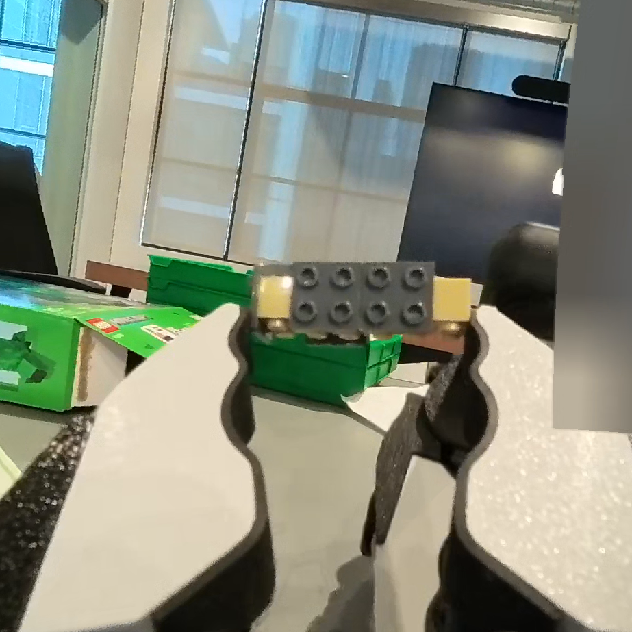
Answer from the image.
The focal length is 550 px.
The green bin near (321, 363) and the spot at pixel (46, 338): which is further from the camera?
The green bin near (321, 363)
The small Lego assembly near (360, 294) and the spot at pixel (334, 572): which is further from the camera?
The spot at pixel (334, 572)
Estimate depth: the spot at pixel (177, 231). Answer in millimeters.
4601 mm
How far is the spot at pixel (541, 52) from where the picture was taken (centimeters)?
411.3 cm
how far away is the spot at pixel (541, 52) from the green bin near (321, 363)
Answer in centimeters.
437.0 cm
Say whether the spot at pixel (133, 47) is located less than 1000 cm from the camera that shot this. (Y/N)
Y
